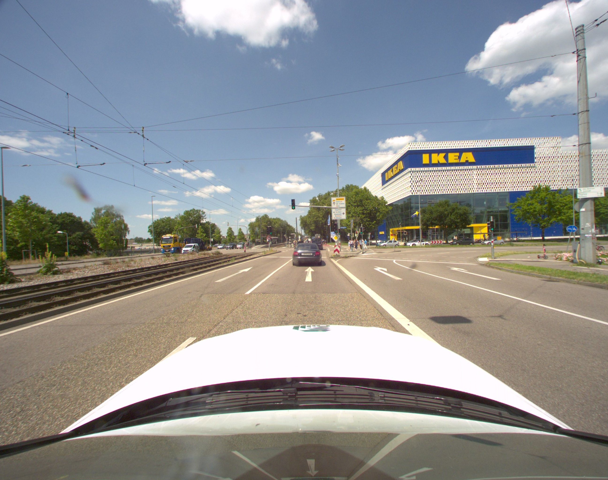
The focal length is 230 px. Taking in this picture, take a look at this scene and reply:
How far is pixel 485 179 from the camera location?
7319 centimetres

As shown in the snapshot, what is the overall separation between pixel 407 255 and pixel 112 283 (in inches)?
951

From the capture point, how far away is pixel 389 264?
14.5 meters

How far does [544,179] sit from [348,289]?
102 metres

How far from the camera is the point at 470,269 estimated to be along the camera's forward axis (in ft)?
38.3

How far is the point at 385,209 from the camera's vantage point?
64748 millimetres

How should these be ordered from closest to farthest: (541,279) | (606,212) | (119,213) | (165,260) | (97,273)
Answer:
(541,279) < (97,273) < (165,260) < (606,212) < (119,213)

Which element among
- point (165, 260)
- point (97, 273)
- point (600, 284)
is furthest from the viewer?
point (165, 260)

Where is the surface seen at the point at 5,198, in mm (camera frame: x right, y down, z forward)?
(-31505, -4102, 23644)

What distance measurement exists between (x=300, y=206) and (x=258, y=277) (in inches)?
669

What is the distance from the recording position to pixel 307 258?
522 inches

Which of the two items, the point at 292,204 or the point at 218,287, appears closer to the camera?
the point at 218,287

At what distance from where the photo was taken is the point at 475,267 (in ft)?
42.1

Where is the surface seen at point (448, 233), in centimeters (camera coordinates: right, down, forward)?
(3578, -141, 5797)

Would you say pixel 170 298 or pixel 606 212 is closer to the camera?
pixel 170 298

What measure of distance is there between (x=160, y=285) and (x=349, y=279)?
6.96m

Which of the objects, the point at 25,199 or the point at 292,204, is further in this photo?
the point at 25,199

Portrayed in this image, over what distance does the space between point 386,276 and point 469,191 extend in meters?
81.9

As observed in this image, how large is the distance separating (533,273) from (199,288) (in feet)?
43.3

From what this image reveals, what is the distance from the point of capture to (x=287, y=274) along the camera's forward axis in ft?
34.0

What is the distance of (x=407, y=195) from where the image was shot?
76.2m

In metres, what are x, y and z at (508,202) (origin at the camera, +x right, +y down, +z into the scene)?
(54.42, -9.80, 61.89)

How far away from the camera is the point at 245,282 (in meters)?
8.58
